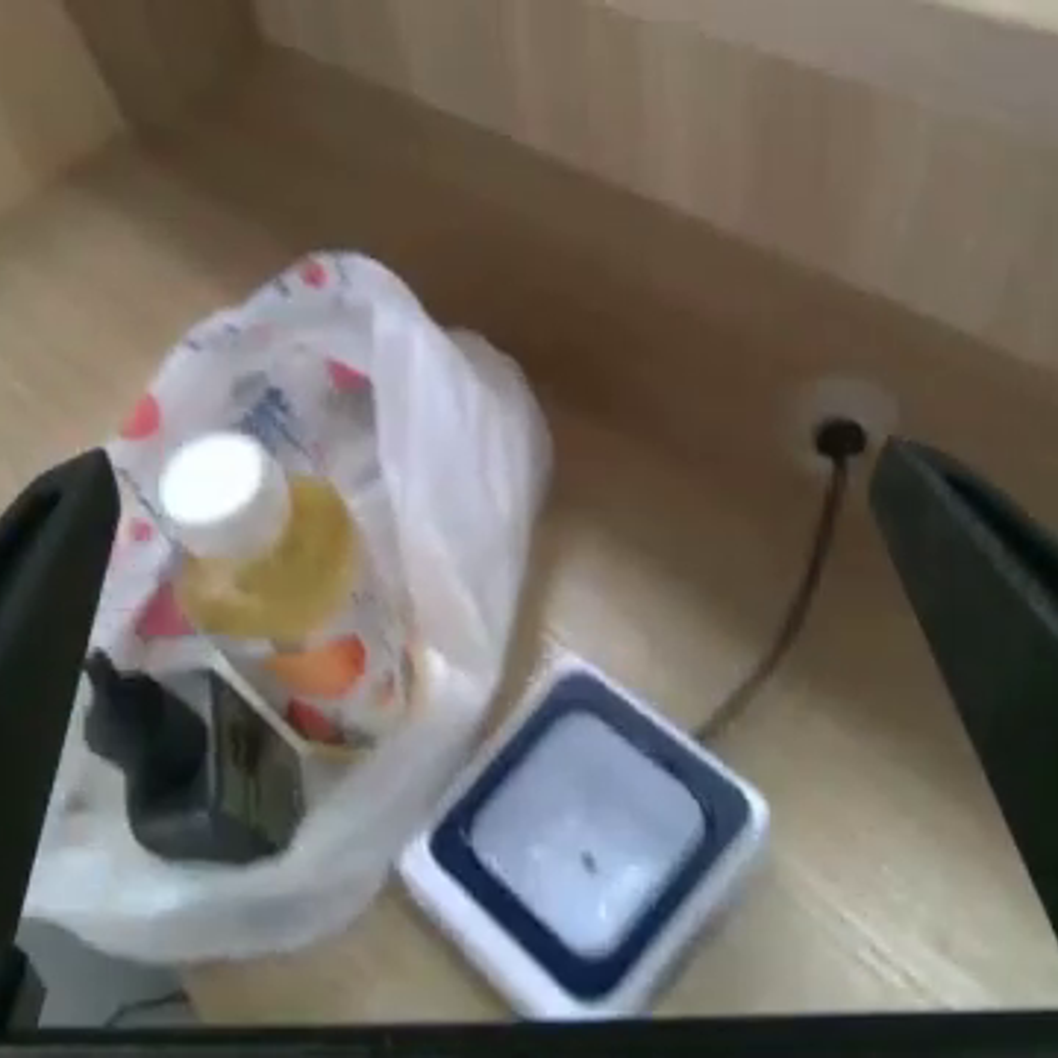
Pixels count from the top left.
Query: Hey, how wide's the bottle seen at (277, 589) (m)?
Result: 0.064 meters
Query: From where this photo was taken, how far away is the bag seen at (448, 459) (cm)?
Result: 42.1 centimeters
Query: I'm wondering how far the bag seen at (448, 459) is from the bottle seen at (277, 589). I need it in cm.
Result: 12.8 centimeters
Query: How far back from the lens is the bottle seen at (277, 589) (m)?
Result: 0.318 meters
